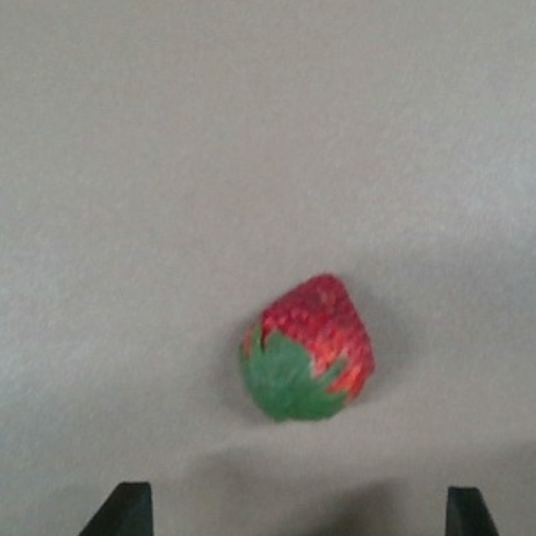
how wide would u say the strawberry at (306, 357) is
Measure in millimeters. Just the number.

31

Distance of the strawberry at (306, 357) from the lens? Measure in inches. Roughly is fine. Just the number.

6

